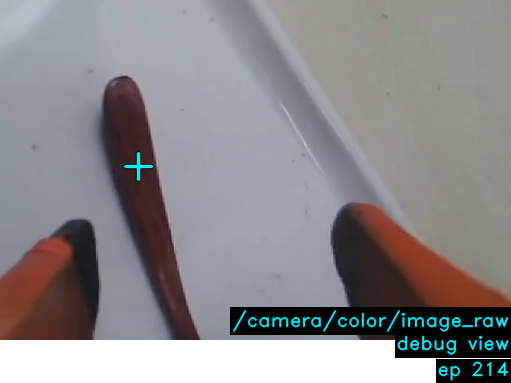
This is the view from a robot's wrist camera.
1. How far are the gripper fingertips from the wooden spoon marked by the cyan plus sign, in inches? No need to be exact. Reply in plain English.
The separation between the fingertips and the wooden spoon marked by the cyan plus sign measures 3 inches.
